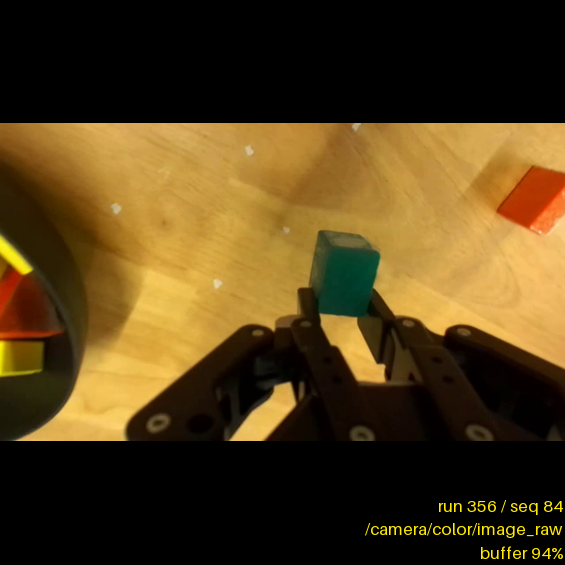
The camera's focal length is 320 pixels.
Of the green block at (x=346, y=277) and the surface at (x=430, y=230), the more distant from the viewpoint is the surface at (x=430, y=230).
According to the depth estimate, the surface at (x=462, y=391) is 0.082 meters from the camera.
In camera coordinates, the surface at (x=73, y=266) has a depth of 0.157 meters.
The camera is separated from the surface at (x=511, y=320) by 0.270 meters.
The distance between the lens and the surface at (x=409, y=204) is 0.205 meters.
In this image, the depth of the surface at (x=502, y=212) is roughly 0.211 meters.
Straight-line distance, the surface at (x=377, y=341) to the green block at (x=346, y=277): 0.032 meters.
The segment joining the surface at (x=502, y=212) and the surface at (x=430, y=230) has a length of 0.046 meters.
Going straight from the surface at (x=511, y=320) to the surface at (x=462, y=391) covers 0.236 meters.
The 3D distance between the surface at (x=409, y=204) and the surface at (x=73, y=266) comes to 0.193 meters.
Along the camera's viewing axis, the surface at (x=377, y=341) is 0.144 meters out.
